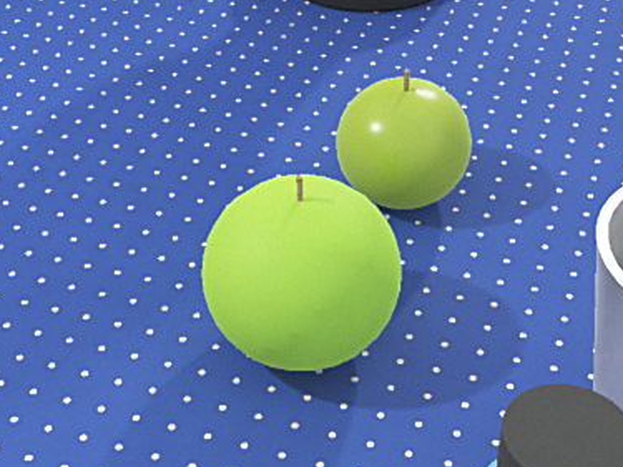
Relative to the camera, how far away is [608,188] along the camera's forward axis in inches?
20.42

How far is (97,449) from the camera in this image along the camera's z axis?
401mm

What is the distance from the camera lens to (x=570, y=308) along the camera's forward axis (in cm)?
45.5

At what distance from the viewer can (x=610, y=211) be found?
34.7 cm

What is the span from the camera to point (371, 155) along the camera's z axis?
18.70 inches

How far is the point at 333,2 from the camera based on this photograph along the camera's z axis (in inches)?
25.75

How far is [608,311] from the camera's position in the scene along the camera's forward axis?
1.104 ft
